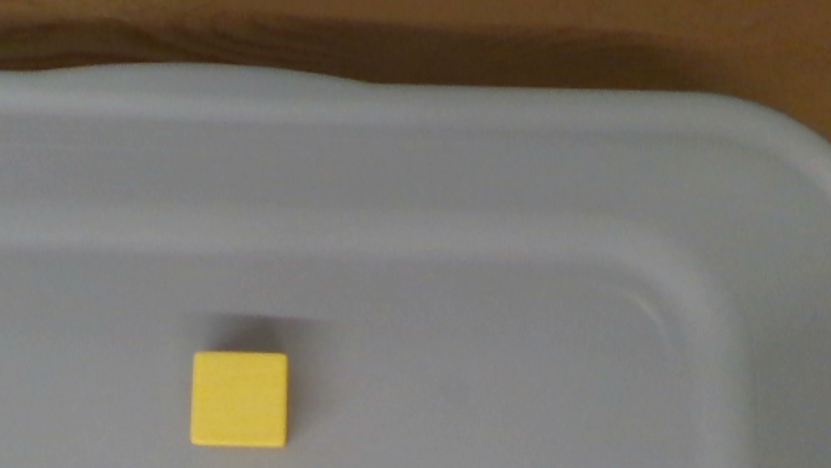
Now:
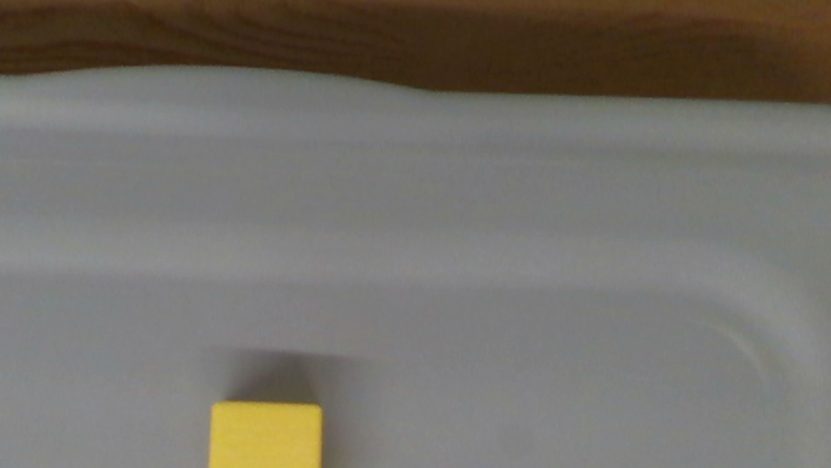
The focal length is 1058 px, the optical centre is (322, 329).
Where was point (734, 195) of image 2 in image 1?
[627, 172]
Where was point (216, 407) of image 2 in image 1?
[197, 356]
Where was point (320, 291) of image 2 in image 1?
[286, 263]
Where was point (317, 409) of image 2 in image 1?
[283, 357]
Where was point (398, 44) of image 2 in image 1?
[352, 54]
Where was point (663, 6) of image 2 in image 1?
[576, 21]
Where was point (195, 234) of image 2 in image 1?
[178, 215]
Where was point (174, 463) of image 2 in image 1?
[161, 412]
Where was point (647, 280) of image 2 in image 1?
[565, 252]
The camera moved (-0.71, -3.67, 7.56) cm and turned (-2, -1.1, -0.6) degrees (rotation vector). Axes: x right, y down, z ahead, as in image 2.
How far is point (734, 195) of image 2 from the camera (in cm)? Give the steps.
In image 1: (627, 172)
Lens distortion: small
With the camera's turn undone = (627, 172) rotated by (2, 1.1, 0.6) degrees = (653, 136)
Parallax in x = 653 - 734 = -81 px
Pixels from centre = 653 - 322 = 331 px
Depth = (focal length * move right - pixels from centre * move ahead) / parallax = (1058 * (-0.71) - 331 * 7.56) / (-81) = (-751.18 - 2502.36) / (-81) = -3253.54 / (-81) = 40.2 cm
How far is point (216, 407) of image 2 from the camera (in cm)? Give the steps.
In image 1: (197, 356)
Lens distortion: small
With the camera's turn undone = (197, 356) rotated by (2, 1.1, 0.6) degrees = (218, 318)
Parallax in y = 318 - 407 = -89 px
Pixels from centre = 318 - 329 = -11 px
Depth = (focal length * move down - pixels from centre * move ahead) / parallax = (1058 * (-3.67) - (-11) * 7.56) / (-89) = (-3882.86 - (-83.16)) / (-89) = -3799.7 / (-89) = 42.7 cm
